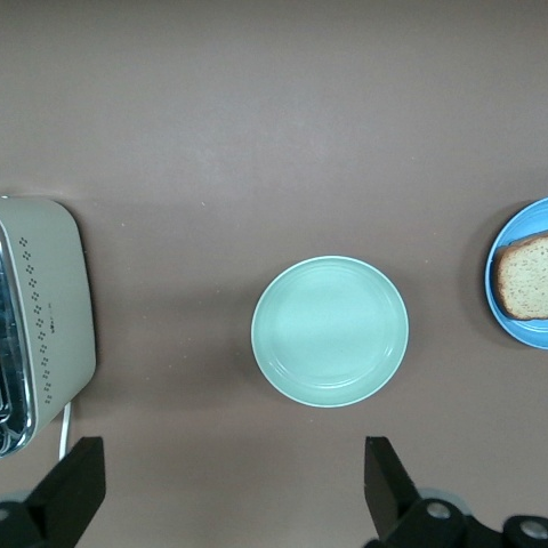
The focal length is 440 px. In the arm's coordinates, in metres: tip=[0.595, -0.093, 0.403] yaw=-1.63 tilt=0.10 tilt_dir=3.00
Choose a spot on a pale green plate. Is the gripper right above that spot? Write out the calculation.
Pale green plate: pixel (330, 320)
Going straight down, the gripper lands at: (258, 267)
Offset right in the image ≈ 0.092 m
Offset up in the image ≈ -0.071 m
Image right, in the arm's axes = (cos(yaw), sin(yaw)) = (cos(-1.63), sin(-1.63)) = (-0.059, -0.998)
Image up, in the arm's axes = (-sin(yaw), cos(yaw)) = (0.998, -0.059)
Move = offset right * image right + offset up * image up = 0.092 * (-0.059, -0.998) + (-0.071) * (0.998, -0.059) = (-0.076, -0.088) m
Goal = tip + move = (0.595, -0.093) + (-0.076, -0.088) = (0.519, -0.181) m
Distance to move = sqrt((-0.076)^2 + (-0.088)^2) = 0.116 m
Lined up (within 0.02 m)? 0.116 >= 0.02, so no
